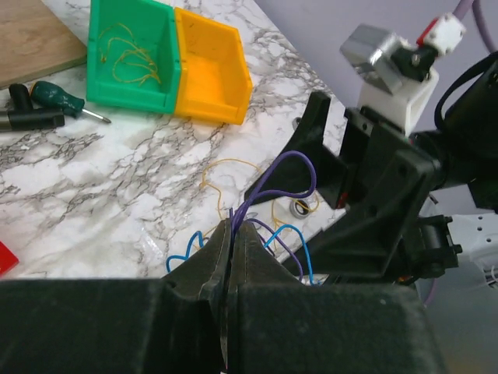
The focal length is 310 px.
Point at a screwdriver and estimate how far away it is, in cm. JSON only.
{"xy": [47, 93], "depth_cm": 38.4}
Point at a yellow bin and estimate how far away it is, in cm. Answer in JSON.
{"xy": [215, 89], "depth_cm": 56.8}
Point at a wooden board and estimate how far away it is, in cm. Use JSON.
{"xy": [39, 47], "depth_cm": 42.6}
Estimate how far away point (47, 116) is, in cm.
37.8
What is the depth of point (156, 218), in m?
0.410
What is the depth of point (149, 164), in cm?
44.2
